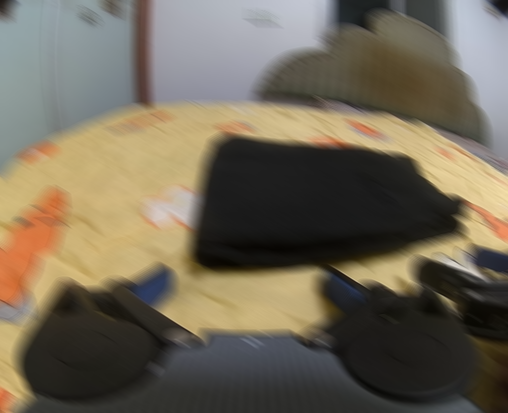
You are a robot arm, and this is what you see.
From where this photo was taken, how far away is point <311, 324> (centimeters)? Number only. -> 11.9
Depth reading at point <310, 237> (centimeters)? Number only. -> 14.8
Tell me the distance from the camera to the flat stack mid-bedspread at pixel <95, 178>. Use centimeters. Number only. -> 25.5
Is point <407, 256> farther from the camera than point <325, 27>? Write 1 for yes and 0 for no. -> 0
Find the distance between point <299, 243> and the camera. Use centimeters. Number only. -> 14.7
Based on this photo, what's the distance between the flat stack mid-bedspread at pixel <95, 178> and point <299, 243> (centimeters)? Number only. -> 26.2
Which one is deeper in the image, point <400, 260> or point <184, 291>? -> point <400, 260>
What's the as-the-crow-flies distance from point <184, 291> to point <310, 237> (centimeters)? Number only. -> 8.6
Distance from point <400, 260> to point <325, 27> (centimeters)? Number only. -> 160.8
